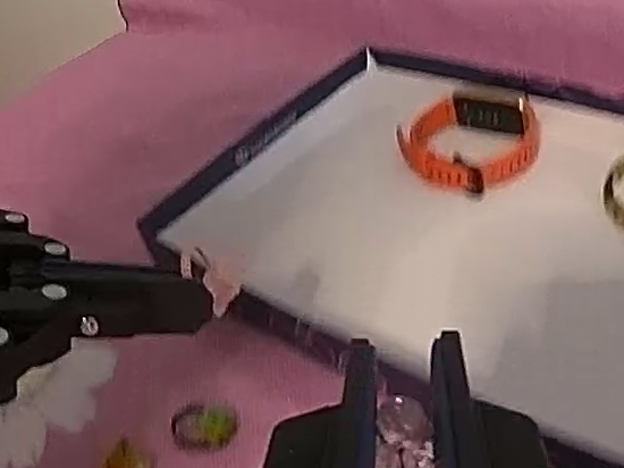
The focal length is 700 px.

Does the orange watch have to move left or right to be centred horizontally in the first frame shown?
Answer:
left
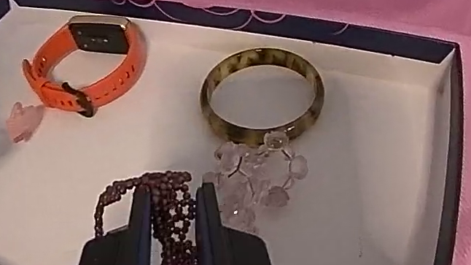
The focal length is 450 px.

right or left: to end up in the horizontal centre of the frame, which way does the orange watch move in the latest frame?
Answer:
right
